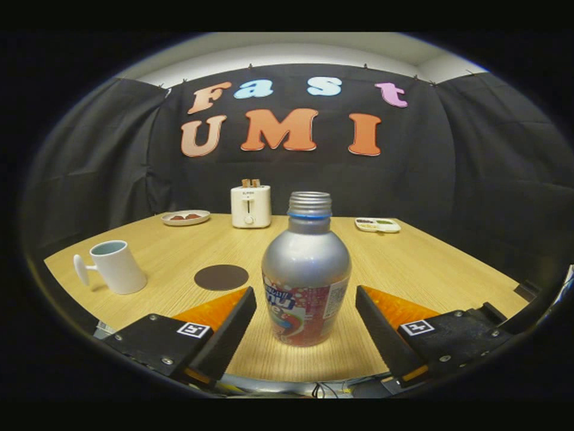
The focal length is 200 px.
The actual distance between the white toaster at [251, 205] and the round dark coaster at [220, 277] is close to 36 cm.
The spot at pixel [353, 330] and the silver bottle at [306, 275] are 14 cm apart.
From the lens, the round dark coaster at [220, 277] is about 32 cm away.
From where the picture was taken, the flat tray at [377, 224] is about 66 cm away.
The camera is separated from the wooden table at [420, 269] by 33 cm.
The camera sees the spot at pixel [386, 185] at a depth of 82 cm.
